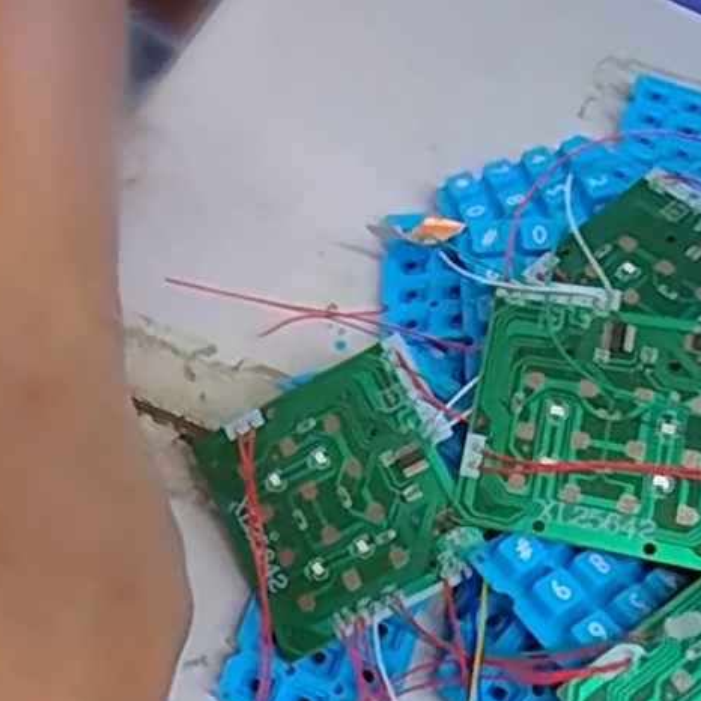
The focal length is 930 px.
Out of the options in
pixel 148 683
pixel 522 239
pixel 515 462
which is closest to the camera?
pixel 148 683

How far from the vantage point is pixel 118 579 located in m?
0.174

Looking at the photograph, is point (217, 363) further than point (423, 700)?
Yes

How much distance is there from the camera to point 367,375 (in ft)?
0.929

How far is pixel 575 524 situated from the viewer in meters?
0.255

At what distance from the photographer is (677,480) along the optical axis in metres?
0.253

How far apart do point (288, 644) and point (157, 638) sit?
0.332 feet

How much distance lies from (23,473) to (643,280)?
0.671 ft

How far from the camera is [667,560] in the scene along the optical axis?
24.9 centimetres

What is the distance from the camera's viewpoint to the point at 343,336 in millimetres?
328

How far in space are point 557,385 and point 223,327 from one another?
0.118 metres

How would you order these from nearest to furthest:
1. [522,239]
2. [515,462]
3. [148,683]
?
[148,683], [515,462], [522,239]

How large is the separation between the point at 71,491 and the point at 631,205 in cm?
22.0

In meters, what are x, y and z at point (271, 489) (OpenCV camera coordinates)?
(-0.024, 0.042, 0.280)

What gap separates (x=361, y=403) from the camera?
11.11 inches

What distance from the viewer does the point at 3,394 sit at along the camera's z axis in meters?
0.167

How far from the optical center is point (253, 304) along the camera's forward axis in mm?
330

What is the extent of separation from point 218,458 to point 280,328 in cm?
6.0

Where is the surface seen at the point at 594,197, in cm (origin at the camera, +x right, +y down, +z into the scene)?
(8.4, -5.3, 33.2)

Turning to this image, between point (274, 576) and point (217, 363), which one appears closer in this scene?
point (274, 576)

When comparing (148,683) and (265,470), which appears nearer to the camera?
(148,683)

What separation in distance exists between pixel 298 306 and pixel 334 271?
0.80 inches

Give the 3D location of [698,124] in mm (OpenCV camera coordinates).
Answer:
(138, -90, 385)
